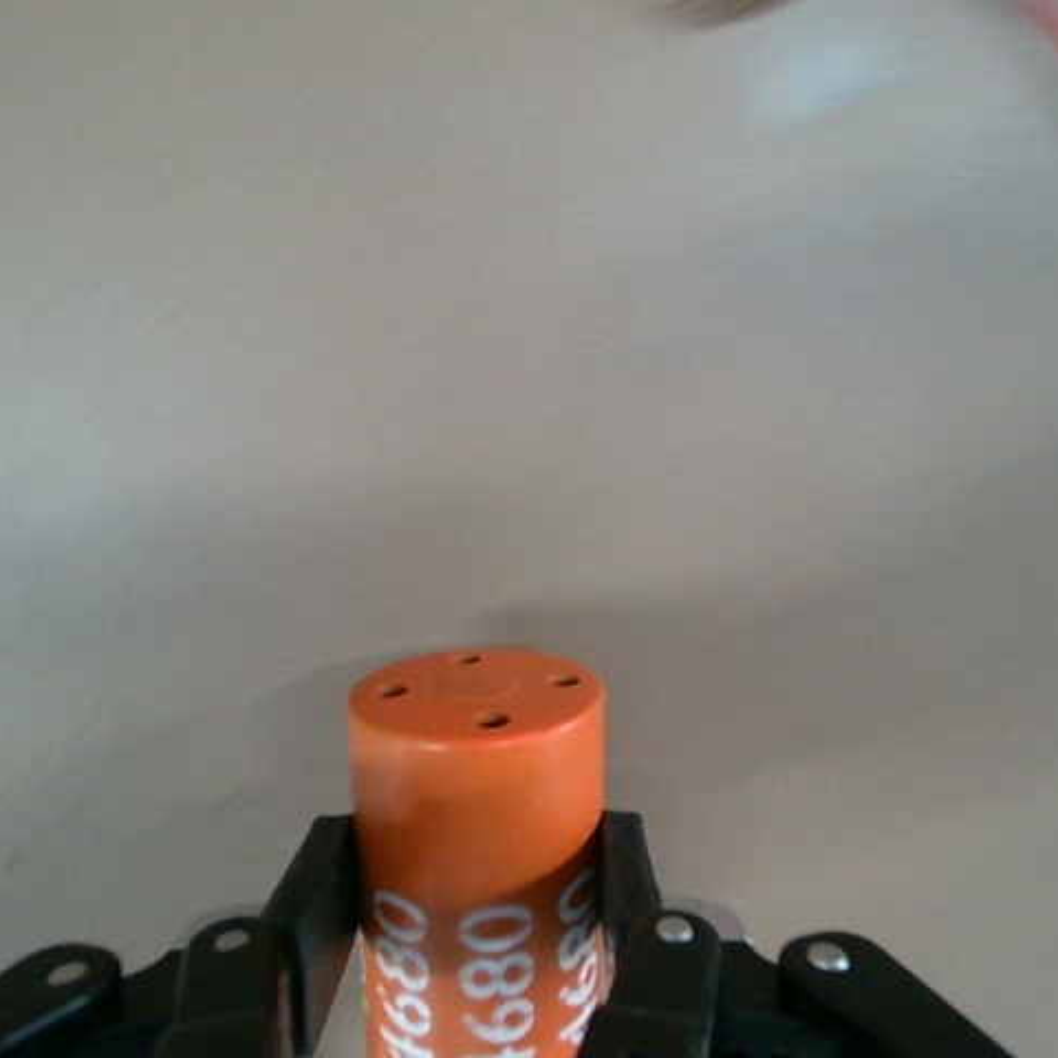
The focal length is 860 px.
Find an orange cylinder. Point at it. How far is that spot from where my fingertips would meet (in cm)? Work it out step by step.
Where the fingertips would meet: pixel (477, 861), depth: about 16.4 cm
Orange cylinder: pixel (472, 743), depth: about 12.8 cm
Forward = object depth - fingertip depth = 12.8 - 16.4 = -3.6 cm
Right of the fingertips: about 0.2 cm
Down from the fingertips: about -3.1 cm
Distance = sqrt(forward^2 + right^2 + down^2) = sqrt((-3.6)^2 + 0.2^2 + (-3.1)^2) = 4.8 cm
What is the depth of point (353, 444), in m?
0.19
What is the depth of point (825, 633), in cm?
19.9
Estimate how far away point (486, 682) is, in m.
0.15
